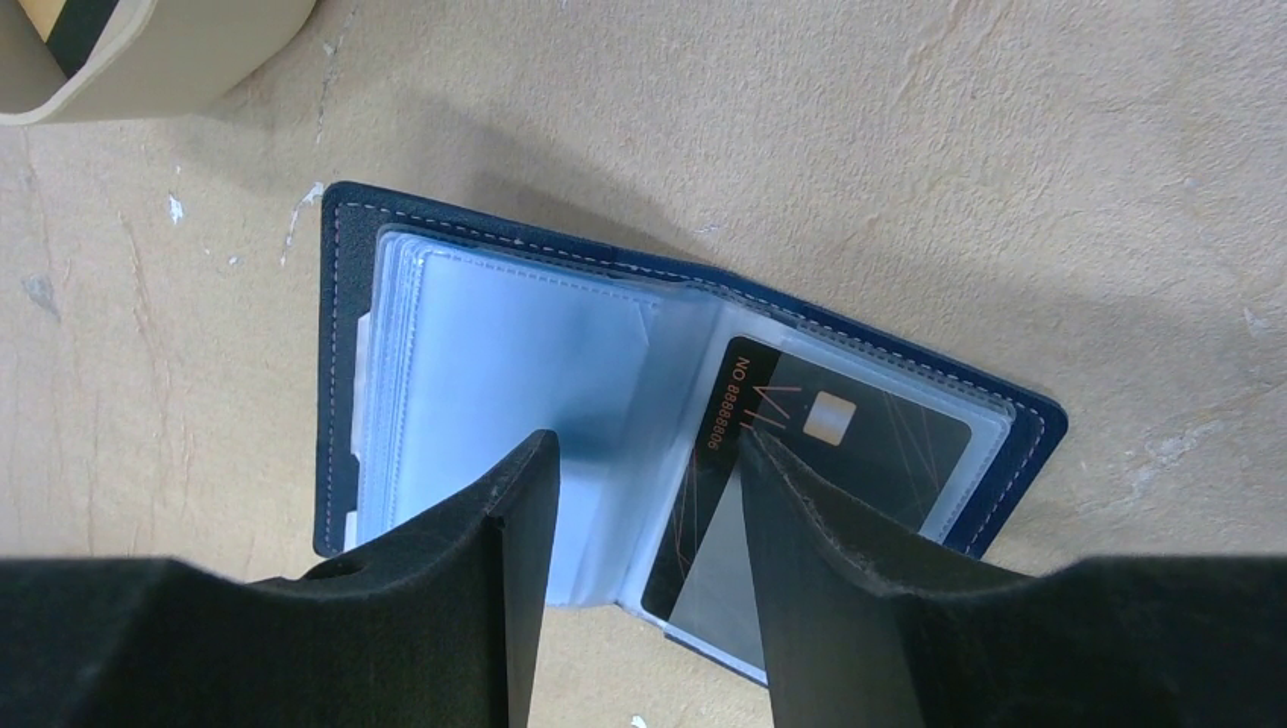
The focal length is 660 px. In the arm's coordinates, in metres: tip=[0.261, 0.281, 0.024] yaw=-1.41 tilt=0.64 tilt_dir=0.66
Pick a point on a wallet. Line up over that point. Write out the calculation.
Wallet: at (507, 329)
Where the gripper would land: (655, 434)
Offset right in the image ≈ -0.028 m
Offset up in the image ≈ 0.027 m
Image right, in the arm's axes = (cos(yaw), sin(yaw)) = (cos(-1.41), sin(-1.41)) = (0.160, -0.987)
Image up, in the arm's axes = (-sin(yaw), cos(yaw)) = (0.987, 0.160)
Move = offset right × image right + offset up × image up = -0.028 × (0.160, -0.987) + 0.027 × (0.987, 0.160) = (0.022, 0.032) m
Goal = tip + move = (0.261, 0.281) + (0.022, 0.032) = (0.283, 0.313) m
Distance to move = √(0.022² + 0.032²) = 0.039 m
Lined up to begin with (within 0.02 m)? 0.039 ≥ 0.02, so no
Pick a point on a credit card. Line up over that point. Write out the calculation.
Credit card: at (877, 443)
Where the gripper would land: (655, 434)
Offset right in the image ≈ 0.049 m
Offset up in the image ≈ 0.004 m
Image right, in the arm's axes = (cos(yaw), sin(yaw)) = (cos(-1.41), sin(-1.41)) = (0.160, -0.987)
Image up, in the arm's axes = (-sin(yaw), cos(yaw)) = (0.987, 0.160)
Move = offset right × image right + offset up × image up = 0.049 × (0.160, -0.987) + 0.004 × (0.987, 0.160) = (0.012, -0.048) m
Goal = tip + move = (0.261, 0.281) + (0.012, -0.048) = (0.273, 0.233) m
Distance to move = √(0.012² + (-0.048)²) = 0.049 m
Lined up to begin with (within 0.02 m)? 0.049 ≥ 0.02, so no
